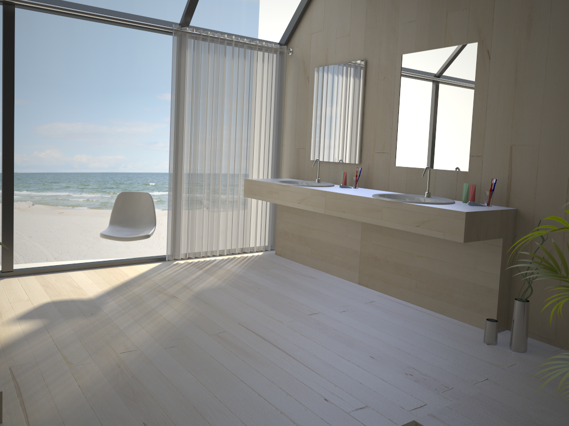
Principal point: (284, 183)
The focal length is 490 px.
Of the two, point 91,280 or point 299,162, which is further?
point 299,162

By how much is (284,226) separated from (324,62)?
1.61m

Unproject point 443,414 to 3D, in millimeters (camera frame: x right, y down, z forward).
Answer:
(667, 971, 2062)

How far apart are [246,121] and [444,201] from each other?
219 centimetres

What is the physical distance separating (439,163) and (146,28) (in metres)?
2.67

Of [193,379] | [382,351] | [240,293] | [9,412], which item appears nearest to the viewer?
[9,412]

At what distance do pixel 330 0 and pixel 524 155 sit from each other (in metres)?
2.34

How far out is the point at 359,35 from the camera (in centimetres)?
417

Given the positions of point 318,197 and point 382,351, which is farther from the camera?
point 318,197

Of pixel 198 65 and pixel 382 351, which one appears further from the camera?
pixel 198 65

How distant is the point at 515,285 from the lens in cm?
306

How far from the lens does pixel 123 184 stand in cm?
1408

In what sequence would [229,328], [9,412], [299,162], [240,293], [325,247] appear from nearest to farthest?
[9,412]
[229,328]
[240,293]
[325,247]
[299,162]

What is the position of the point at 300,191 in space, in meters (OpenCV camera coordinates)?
(0.13, 0.07, 3.98)

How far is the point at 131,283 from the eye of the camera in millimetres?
3741

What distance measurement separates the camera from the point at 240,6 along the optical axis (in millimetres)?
14704

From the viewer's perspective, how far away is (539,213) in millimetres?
2939

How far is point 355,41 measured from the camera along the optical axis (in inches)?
166

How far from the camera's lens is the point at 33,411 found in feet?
6.37

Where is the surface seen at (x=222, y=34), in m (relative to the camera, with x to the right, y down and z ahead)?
(-0.59, -1.42, 4.66)

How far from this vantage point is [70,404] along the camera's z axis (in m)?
2.01

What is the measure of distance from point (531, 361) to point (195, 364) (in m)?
1.78

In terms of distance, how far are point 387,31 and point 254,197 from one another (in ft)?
6.05
